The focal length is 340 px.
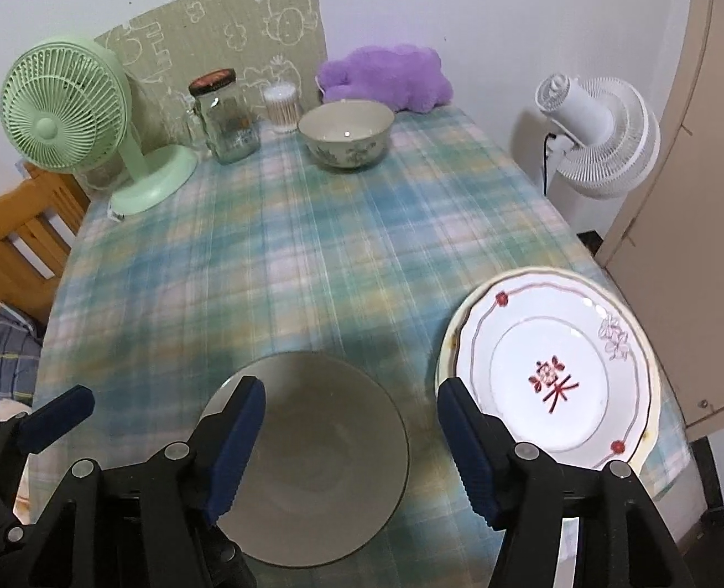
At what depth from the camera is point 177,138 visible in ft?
1.73

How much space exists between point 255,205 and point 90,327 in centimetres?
26.6

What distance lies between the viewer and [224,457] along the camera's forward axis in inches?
2.90

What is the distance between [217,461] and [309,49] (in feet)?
2.01

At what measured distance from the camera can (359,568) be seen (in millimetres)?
188

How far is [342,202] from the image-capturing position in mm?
400

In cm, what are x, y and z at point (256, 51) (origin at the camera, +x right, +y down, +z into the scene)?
(-17.4, -41.0, 44.7)

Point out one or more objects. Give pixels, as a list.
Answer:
- green fan [71,116]
- glass jar [223,116]

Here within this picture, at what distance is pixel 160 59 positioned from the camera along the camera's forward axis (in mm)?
395

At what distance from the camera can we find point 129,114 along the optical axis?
319mm

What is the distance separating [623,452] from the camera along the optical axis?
6.89 inches

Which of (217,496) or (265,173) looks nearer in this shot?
(217,496)

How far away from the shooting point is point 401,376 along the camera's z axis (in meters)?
0.27

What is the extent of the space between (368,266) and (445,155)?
229mm

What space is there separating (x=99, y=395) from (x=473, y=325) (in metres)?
0.37

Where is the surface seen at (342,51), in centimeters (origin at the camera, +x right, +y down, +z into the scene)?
(-3.1, -42.5, 48.8)

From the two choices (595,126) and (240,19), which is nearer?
(240,19)

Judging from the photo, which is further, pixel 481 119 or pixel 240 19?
pixel 481 119
